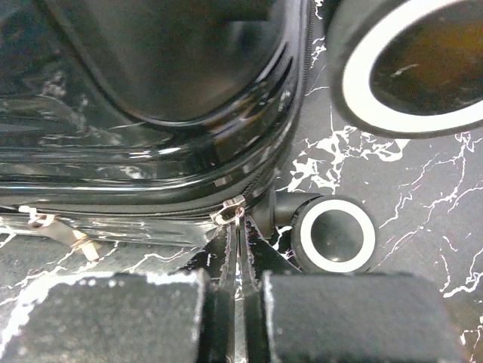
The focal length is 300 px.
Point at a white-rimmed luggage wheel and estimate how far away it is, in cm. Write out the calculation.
Pixel: (333, 231)
Edge pixels: (292, 234), (375, 234)
Span in pixels = 375 − 292 = 83 px
Physical span ≈ 5.4 cm
Distance = focal length × physical span / span in pixels = 300 × 5.4 / 83 = 19.5 cm
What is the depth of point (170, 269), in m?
0.235
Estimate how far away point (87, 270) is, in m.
0.240
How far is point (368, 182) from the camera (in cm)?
25.3
